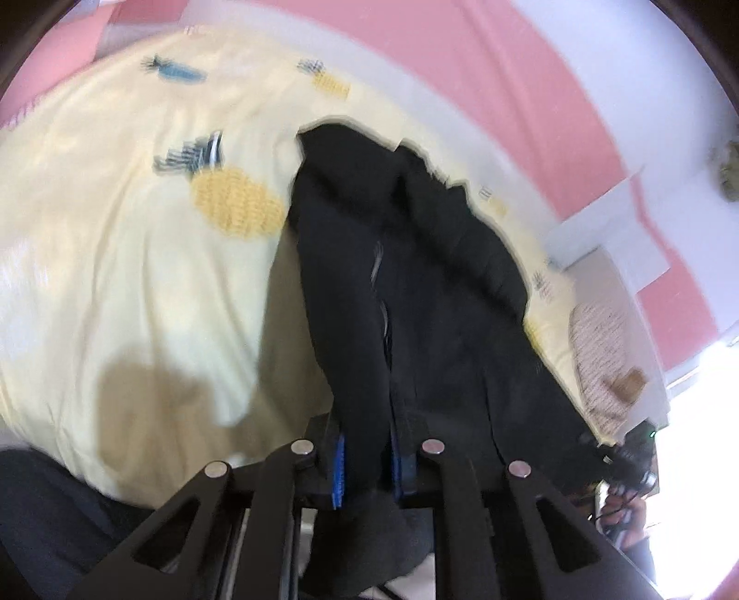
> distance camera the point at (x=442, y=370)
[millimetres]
297mm.
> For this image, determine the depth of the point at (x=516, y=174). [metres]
0.888m.
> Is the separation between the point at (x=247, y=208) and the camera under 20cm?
No.
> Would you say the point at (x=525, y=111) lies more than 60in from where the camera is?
No.
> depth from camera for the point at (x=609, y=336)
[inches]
34.4in.
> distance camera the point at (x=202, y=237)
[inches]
8.7in.
